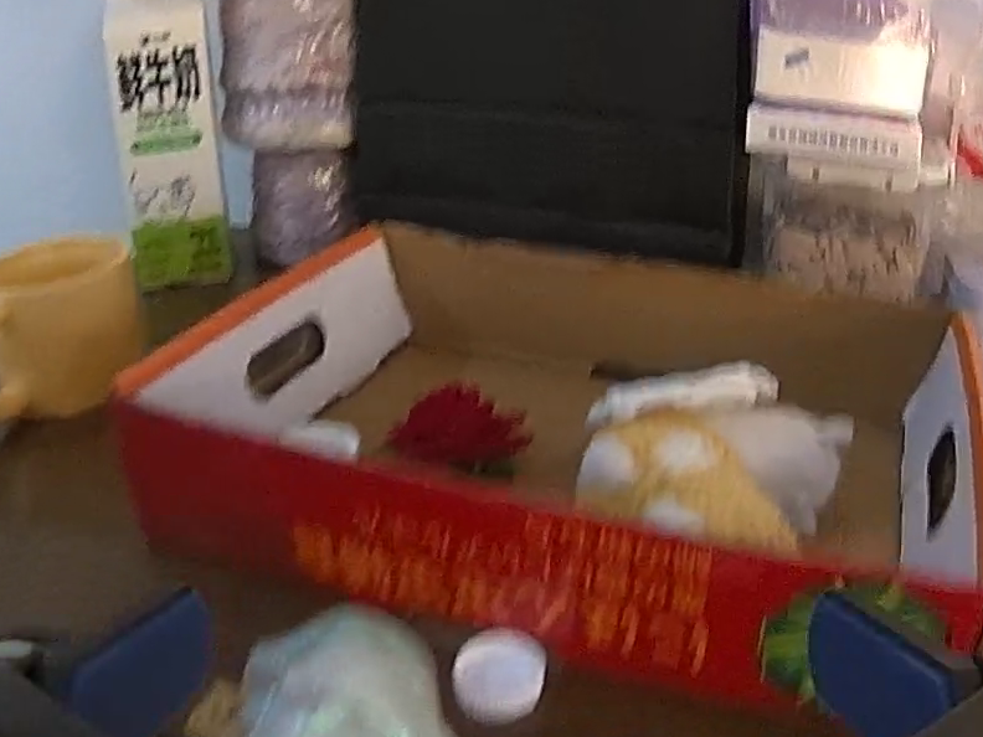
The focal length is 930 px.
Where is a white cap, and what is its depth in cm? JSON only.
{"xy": [504, 666], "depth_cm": 30.2}
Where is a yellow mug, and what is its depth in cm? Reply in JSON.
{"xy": [56, 325], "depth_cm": 45.1}
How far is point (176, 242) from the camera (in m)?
0.640
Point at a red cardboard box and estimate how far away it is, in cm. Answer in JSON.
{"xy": [394, 314], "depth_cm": 53.7}
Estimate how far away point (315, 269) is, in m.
0.475
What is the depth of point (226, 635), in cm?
32.4
